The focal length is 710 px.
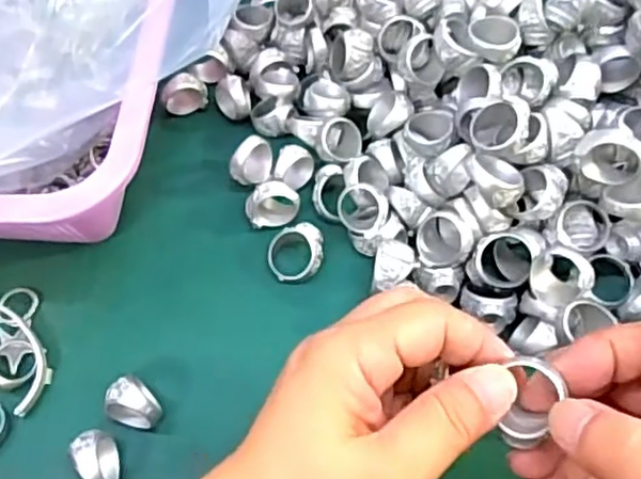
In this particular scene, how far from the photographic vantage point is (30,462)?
30.7 cm

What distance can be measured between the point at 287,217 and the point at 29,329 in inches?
5.40

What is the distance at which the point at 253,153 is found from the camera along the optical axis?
0.373 metres

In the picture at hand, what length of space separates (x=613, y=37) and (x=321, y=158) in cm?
15.2

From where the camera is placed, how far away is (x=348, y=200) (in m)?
0.355

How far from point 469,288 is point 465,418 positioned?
0.110 m

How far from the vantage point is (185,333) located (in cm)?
33.3

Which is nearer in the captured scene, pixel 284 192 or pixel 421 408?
pixel 421 408

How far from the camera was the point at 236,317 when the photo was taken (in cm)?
33.7

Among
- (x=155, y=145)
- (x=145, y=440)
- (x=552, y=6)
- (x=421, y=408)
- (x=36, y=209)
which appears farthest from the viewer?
(x=155, y=145)

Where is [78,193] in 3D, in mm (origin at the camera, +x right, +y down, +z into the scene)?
(-99, -19, 283)

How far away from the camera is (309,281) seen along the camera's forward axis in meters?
0.346

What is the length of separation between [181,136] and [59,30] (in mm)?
88

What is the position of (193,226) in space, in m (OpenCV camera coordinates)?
(-0.066, -0.007, 0.362)

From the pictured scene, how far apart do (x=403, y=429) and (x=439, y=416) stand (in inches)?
0.50

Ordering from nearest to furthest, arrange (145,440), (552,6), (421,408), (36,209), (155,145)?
(421,408) → (36,209) → (145,440) → (552,6) → (155,145)

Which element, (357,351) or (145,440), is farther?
(145,440)

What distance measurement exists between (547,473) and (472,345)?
50 millimetres

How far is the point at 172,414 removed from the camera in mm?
316

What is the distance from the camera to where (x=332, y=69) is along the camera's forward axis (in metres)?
0.385

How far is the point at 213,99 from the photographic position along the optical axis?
401mm

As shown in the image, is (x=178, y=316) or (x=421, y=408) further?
(x=178, y=316)

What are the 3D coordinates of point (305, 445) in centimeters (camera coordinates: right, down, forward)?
(-0.5, 6.4, 22.3)
